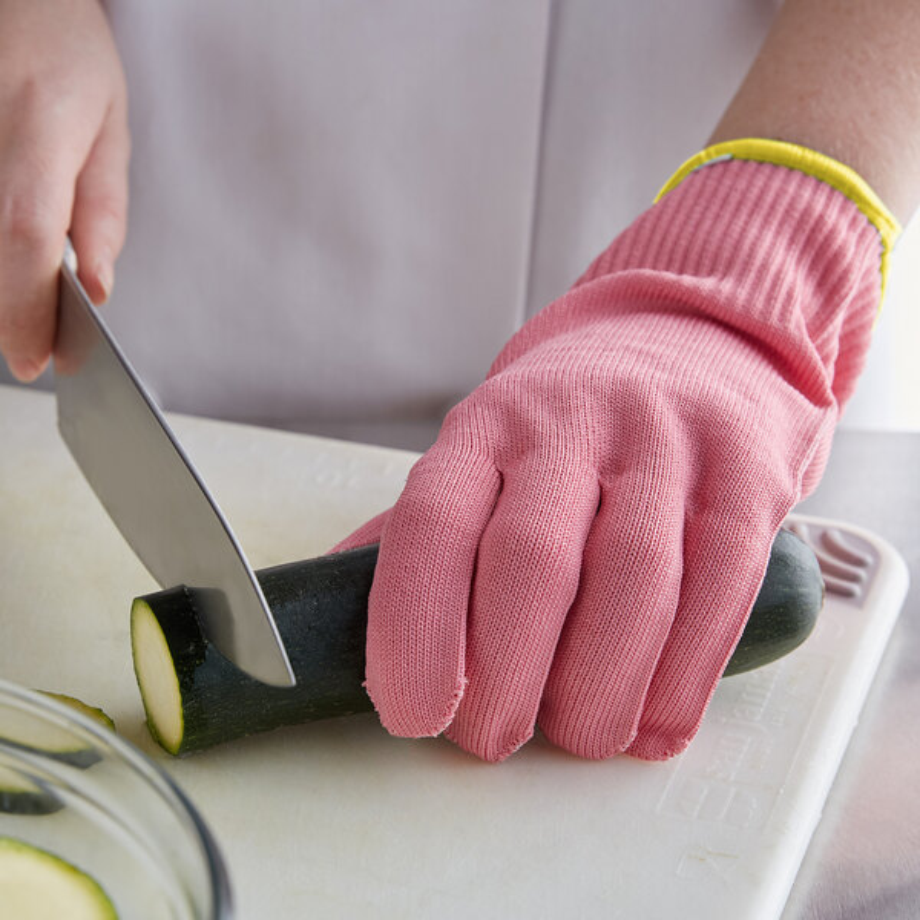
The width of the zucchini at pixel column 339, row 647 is 41 millimetres.
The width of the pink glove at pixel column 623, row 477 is 87 millimetres.
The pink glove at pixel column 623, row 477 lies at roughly 467 millimetres from the camera.
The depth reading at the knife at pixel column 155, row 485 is 471 millimetres.
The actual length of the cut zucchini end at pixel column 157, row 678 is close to 40 millimetres.
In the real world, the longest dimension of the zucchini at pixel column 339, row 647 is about 175 millimetres.
